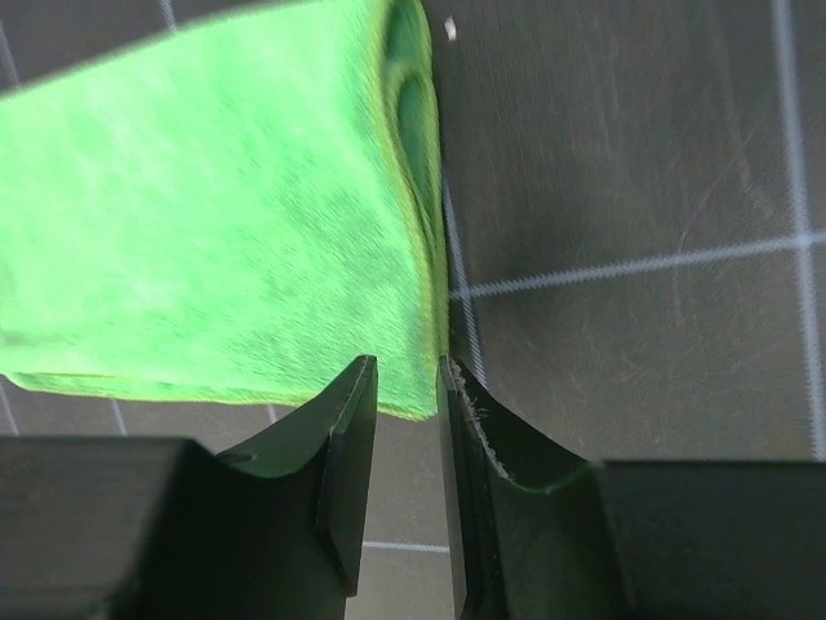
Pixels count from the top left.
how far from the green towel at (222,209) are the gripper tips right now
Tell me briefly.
It's 107 millimeters.
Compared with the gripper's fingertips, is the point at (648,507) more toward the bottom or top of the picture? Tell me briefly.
The point at (648,507) is closer to the bottom edge than the gripper's fingertips.
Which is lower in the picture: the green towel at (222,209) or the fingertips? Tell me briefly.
The fingertips are lower in the picture.
